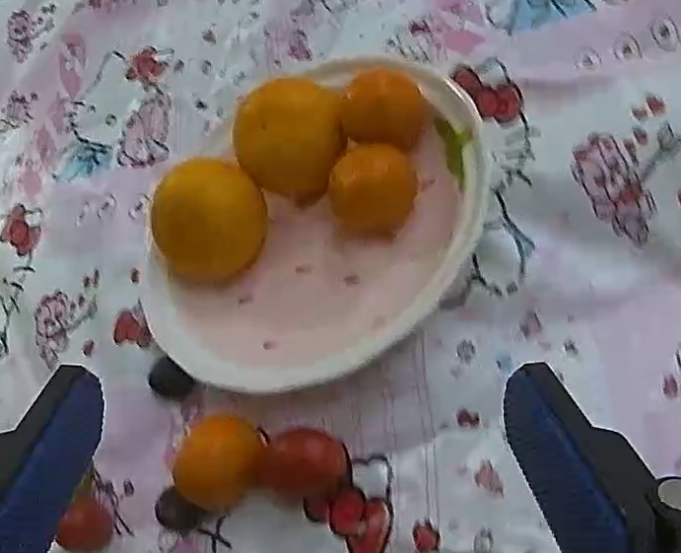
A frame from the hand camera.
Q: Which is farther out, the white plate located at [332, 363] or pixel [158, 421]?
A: pixel [158, 421]
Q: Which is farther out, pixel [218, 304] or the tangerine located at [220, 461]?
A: pixel [218, 304]
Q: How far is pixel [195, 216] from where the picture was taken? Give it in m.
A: approximately 0.294 m
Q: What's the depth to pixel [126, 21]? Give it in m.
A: approximately 0.469 m
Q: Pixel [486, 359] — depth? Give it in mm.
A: approximately 243 mm
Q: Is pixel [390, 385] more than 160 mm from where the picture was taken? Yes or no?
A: yes
